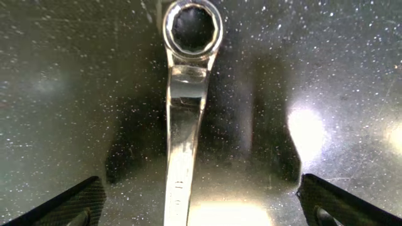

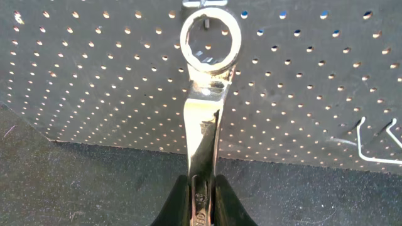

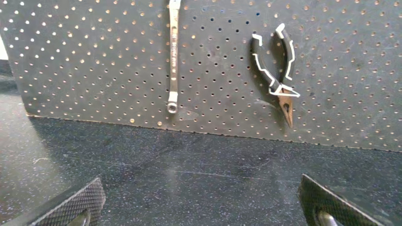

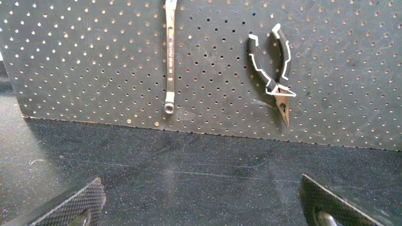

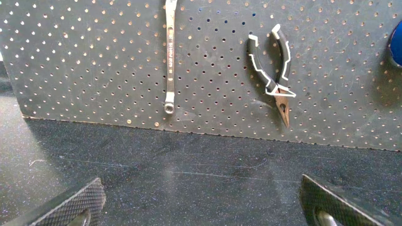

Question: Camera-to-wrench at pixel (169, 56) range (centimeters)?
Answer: ~31.7 cm

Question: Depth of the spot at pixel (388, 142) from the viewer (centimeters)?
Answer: ~37.0 cm

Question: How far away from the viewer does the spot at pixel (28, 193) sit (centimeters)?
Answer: ~25.3 cm

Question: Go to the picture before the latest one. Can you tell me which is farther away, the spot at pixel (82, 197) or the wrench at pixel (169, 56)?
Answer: the wrench at pixel (169, 56)

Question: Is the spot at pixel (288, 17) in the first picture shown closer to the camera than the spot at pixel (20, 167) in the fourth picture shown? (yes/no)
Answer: yes

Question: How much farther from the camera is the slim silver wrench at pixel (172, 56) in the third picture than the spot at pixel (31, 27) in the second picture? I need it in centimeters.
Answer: 14.5 cm

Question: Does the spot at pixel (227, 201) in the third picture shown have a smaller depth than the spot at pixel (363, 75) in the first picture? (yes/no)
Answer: no

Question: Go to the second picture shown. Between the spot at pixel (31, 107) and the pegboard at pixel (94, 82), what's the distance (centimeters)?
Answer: ~13.6 cm

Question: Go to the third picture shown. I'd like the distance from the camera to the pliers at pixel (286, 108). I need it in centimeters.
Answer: ~33.3 cm

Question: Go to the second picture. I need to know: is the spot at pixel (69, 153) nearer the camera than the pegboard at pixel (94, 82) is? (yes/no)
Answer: no

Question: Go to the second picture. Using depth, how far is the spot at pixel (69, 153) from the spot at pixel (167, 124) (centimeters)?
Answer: ~20.1 cm

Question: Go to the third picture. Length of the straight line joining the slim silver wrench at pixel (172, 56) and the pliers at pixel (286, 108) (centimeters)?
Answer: ~20.1 cm

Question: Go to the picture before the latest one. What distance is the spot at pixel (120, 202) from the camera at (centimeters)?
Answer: ~25.3 cm

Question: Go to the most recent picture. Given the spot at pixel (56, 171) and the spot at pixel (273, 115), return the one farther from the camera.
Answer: the spot at pixel (273, 115)

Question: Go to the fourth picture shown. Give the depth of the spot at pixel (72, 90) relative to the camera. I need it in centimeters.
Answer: ~35.9 cm

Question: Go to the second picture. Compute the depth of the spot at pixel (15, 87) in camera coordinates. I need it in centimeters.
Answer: ~24.6 cm

